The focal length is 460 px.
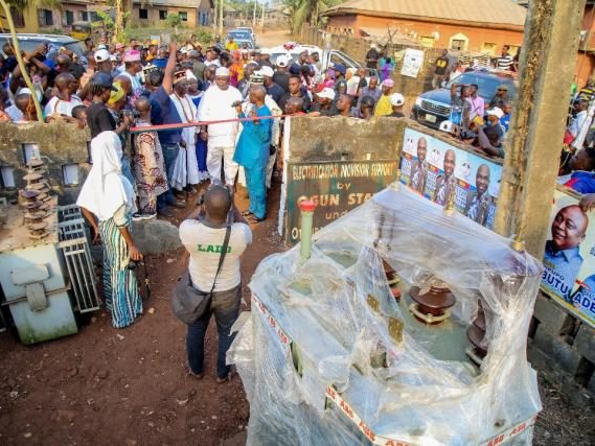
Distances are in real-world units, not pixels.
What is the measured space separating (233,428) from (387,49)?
58.5ft

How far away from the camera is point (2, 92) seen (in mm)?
5736

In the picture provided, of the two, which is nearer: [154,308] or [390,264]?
[390,264]

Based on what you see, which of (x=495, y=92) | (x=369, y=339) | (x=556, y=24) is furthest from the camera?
(x=495, y=92)

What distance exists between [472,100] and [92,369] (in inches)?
338

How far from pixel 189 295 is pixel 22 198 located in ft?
6.03

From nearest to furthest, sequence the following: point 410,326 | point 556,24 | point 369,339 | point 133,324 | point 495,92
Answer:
point 369,339
point 410,326
point 556,24
point 133,324
point 495,92

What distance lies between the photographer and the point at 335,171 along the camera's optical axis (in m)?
6.07

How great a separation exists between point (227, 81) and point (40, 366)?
4.56m

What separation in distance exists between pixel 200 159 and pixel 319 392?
618cm

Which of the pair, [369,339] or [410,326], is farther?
[410,326]

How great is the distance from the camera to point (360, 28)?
2667 cm

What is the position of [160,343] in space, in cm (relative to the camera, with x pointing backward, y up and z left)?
(-436, -114, 130)

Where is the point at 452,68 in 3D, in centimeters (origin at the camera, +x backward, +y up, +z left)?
(-1689, 563, -563)

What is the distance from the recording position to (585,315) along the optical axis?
381 centimetres

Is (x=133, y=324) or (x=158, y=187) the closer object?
(x=133, y=324)

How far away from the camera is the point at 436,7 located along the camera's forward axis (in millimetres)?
27380

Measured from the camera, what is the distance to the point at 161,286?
5207mm

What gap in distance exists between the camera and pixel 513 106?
379 centimetres

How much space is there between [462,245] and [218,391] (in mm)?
2549

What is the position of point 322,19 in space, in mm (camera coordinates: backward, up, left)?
(-35236, 15517, -1904)

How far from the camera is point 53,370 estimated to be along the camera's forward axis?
398 cm

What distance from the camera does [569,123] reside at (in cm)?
1042
